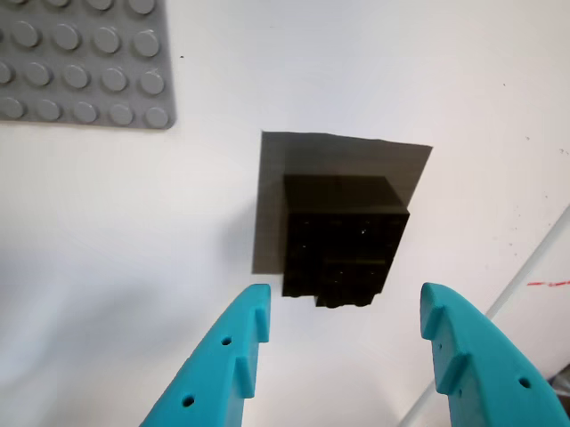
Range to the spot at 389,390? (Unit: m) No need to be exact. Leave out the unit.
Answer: 0.19
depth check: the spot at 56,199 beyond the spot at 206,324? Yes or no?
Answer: no
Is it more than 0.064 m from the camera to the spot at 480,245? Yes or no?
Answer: yes
